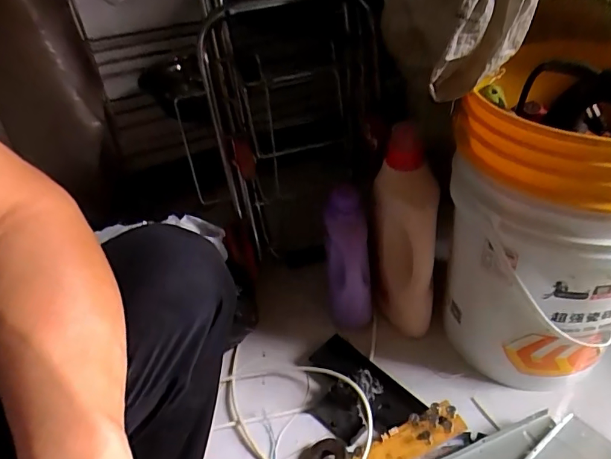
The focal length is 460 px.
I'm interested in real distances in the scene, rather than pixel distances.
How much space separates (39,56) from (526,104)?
0.79 m

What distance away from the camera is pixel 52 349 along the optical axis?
25.8cm

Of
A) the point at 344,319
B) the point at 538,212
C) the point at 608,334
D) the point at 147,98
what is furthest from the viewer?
the point at 147,98

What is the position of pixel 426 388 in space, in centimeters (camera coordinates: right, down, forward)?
(20.5, 27.0, 78.3)

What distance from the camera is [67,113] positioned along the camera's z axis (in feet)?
2.76

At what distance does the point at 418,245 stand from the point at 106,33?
65.9cm

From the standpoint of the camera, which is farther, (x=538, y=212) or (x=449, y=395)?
(x=449, y=395)

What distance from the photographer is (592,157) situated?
465 mm

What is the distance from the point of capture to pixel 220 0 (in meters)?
0.76

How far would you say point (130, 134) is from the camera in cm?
100.4

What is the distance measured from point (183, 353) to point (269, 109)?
27.95 inches

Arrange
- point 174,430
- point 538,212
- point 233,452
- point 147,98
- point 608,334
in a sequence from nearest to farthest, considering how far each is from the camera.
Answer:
point 174,430 → point 538,212 → point 608,334 → point 233,452 → point 147,98

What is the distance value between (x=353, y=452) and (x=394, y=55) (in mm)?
621

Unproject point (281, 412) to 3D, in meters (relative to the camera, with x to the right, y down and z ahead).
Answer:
(-0.039, 0.299, 0.755)

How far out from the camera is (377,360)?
818mm

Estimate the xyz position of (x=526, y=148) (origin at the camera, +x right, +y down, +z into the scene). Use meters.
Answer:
(0.237, -0.086, 0.496)

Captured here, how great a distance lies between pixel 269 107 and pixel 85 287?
72.8 cm

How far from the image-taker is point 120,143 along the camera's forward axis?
1.03 m

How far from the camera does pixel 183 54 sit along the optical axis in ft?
2.77

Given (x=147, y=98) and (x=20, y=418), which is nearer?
(x=20, y=418)

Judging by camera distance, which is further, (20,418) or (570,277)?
(570,277)

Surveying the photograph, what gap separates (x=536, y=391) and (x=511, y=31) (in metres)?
0.56

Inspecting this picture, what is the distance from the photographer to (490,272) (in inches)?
25.18
